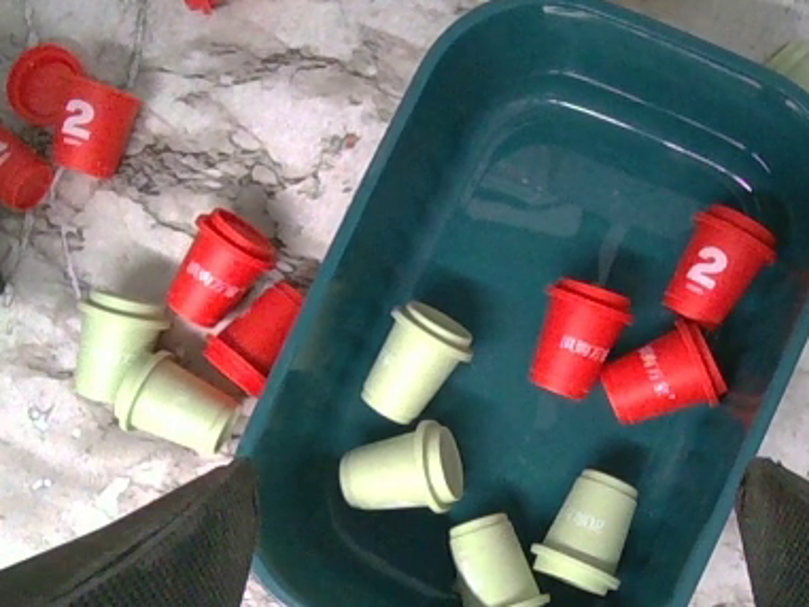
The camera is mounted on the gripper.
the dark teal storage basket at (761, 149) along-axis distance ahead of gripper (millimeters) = 202
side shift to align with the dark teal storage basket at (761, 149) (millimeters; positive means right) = 105
